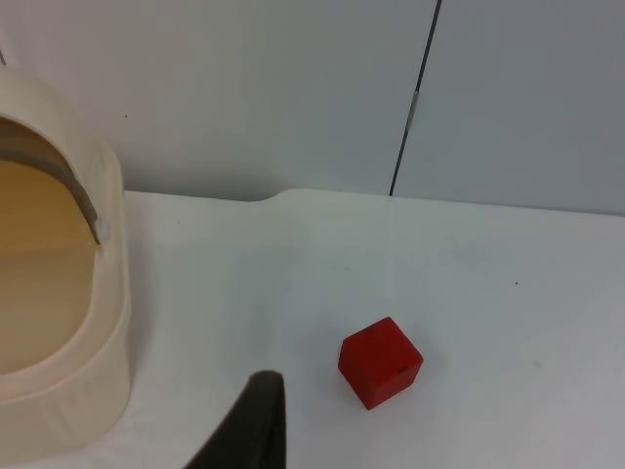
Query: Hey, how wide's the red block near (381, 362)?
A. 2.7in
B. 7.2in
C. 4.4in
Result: A
